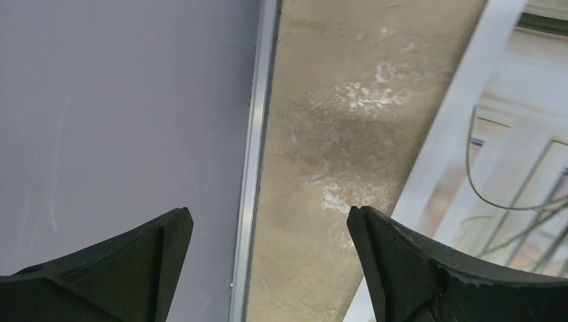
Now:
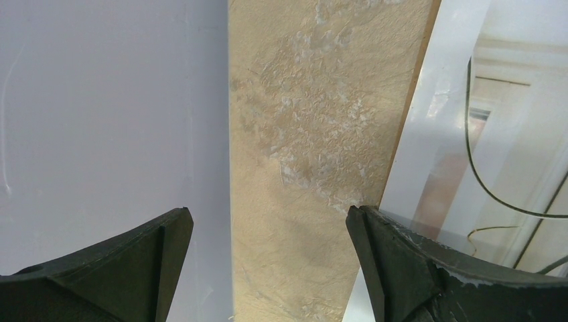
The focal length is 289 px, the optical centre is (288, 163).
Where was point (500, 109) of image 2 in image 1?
[490, 140]
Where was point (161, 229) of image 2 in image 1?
on the gripper
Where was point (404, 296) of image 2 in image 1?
on the gripper
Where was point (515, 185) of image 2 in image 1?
[495, 190]
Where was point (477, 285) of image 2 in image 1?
on the gripper
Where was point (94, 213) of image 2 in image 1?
hidden
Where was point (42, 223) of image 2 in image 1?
hidden
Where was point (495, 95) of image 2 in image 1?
[489, 132]
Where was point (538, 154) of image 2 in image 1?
[511, 172]
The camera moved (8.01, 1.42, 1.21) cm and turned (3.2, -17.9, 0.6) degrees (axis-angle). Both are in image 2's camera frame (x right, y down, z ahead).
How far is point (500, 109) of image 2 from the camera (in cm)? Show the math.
In image 1: (490, 140)
Lens distortion: small
Corrected for the turn = (490, 140) rotated by (-3.2, 17.9, -0.6) degrees = (668, 148)
Disparity in x = 668 - 500 = 168 px
Pixels from centre = 668 - 288 = 380 px
Depth = (focal length * move right - pixels from centre * move ahead) / disparity = (289 * 8.01 - 380 * 1.21) / 168 = (2314.89 - 459.8) / 168 = 1855.09 / 168 = 11.0 cm
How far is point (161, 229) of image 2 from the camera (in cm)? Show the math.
In image 1: it moves with the camera, so can't triangulate
Depth by eye ~ 11.3 cm
